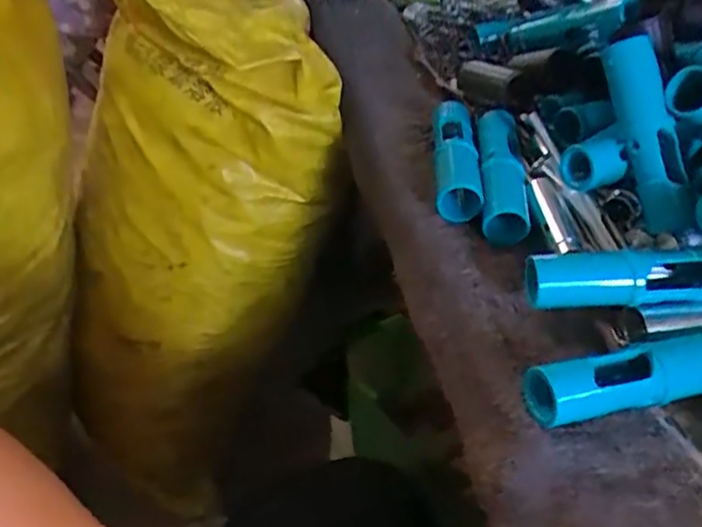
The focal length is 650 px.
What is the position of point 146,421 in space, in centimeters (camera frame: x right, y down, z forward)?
(-25.5, 19.6, 80.9)

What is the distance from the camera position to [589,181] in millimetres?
407

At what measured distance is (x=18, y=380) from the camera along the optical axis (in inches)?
27.59

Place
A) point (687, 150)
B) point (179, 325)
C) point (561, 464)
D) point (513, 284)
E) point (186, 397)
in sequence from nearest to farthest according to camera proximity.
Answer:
point (561, 464) < point (513, 284) < point (687, 150) < point (179, 325) < point (186, 397)

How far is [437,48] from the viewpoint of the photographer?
593 mm

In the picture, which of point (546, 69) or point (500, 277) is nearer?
point (500, 277)

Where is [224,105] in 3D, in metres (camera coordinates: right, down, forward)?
(-0.115, -0.143, 0.589)

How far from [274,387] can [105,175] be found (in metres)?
0.318

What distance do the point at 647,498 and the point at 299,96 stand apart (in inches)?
14.43

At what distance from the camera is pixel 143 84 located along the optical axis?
0.641 m

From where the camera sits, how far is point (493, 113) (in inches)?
19.06

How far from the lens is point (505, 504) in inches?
12.39

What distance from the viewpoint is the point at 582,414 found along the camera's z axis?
1.023ft

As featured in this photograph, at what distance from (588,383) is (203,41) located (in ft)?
1.254

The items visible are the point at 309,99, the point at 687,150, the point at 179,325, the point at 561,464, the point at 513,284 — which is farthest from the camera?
the point at 179,325

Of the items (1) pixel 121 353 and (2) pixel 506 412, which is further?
(1) pixel 121 353

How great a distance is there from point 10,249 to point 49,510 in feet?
1.212

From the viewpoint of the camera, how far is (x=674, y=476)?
0.301 m

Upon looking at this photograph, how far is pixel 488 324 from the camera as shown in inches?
14.26

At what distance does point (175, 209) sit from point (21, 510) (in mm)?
386

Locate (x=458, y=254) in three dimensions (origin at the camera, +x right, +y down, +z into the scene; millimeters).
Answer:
(66, -5, 402)

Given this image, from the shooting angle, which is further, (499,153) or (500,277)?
(499,153)

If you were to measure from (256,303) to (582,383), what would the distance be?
423 mm
